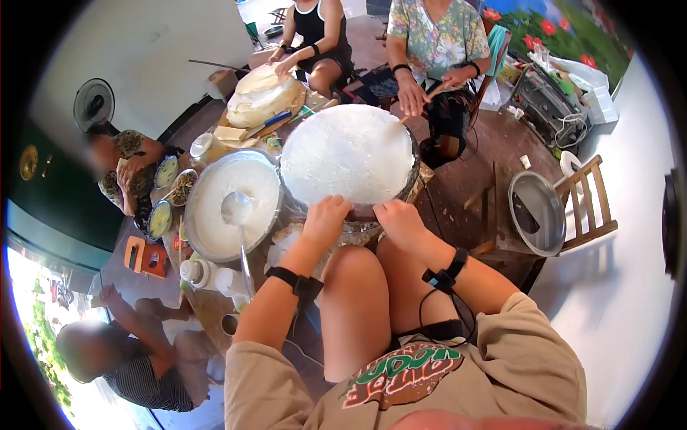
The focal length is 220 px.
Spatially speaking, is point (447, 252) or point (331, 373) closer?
point (447, 252)

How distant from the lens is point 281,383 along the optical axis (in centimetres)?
22.5

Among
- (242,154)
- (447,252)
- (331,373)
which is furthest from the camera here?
(242,154)

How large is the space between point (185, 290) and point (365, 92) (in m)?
1.090

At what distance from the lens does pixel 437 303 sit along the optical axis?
480 millimetres

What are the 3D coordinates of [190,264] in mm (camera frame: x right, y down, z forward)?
(-394, 103, 452)

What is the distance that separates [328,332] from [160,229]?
0.802 metres

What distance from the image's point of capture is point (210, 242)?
0.601 m

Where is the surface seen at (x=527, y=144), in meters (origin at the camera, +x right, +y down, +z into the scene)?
(1.352, -0.591, 1.130)

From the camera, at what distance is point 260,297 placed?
1.021 feet

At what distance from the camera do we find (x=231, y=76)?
153.0cm

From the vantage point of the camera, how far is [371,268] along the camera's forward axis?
16.17 inches

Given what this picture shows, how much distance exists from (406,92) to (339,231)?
0.480m

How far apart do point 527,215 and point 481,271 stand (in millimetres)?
537

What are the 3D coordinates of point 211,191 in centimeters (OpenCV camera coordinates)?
(-47.0, -11.6, 66.3)

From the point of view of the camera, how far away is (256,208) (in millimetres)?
621

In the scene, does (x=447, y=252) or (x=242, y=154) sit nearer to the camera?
(x=447, y=252)

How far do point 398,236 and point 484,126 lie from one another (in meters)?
1.444

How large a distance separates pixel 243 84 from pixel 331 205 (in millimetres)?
957

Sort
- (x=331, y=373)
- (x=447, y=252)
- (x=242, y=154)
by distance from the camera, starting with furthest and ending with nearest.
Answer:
(x=242, y=154) → (x=331, y=373) → (x=447, y=252)

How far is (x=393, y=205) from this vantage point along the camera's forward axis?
15.84 inches

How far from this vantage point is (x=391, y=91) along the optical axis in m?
0.851
